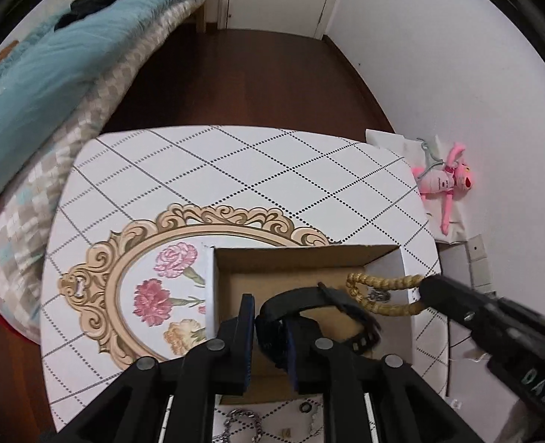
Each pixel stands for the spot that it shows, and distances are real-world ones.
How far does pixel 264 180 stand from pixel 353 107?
3.704 ft

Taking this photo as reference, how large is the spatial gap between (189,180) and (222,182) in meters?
0.040

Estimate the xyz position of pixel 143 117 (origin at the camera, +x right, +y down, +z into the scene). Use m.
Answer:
(-0.570, -0.482, 0.835)

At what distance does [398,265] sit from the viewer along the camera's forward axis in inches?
7.51

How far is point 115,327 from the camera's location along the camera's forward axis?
6.84 inches

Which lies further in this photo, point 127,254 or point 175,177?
point 175,177

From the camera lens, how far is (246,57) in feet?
3.847

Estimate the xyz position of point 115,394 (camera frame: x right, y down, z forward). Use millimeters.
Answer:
(-49, 53, 43)

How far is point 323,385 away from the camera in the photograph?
0.061 m

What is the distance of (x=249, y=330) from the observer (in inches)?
3.52

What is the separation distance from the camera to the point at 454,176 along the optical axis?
0.575 metres

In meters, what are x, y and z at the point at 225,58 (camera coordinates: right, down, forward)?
(-0.276, -1.020, 1.136)

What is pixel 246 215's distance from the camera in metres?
0.251

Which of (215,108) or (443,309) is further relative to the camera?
(215,108)

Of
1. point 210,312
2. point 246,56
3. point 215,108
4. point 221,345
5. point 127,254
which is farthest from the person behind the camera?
point 246,56

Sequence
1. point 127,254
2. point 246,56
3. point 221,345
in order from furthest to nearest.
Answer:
point 246,56, point 127,254, point 221,345

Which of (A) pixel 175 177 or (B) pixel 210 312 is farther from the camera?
(A) pixel 175 177

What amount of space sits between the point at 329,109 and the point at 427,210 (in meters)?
0.710

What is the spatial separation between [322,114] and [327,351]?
1.135m

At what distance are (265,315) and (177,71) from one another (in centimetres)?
139.2

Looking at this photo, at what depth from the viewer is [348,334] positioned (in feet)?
0.689

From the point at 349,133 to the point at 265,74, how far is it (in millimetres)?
575

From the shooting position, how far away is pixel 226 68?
1082mm
